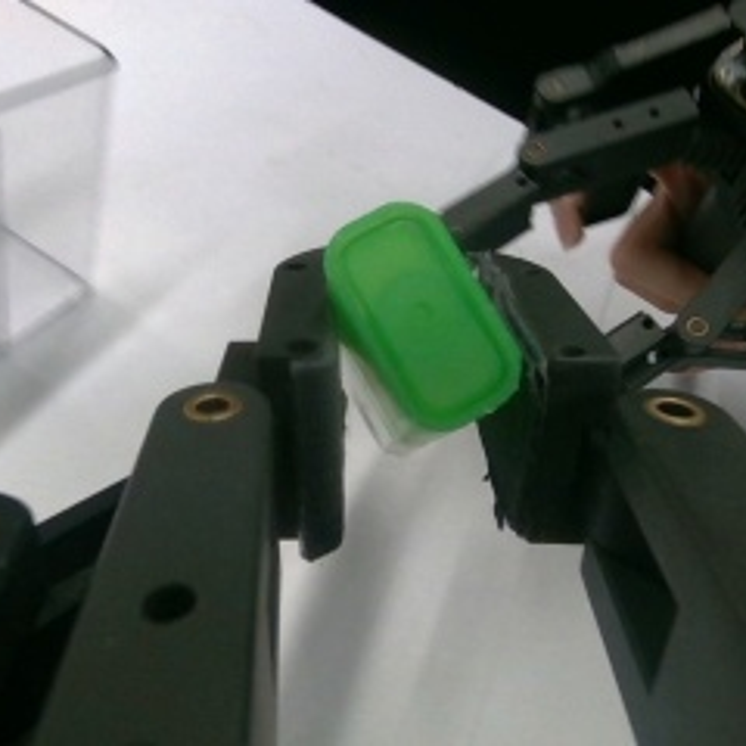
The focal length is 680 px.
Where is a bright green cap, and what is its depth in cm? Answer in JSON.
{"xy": [421, 331], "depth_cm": 8.4}
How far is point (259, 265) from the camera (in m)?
0.28
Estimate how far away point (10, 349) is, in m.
0.21
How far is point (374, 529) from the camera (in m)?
0.21
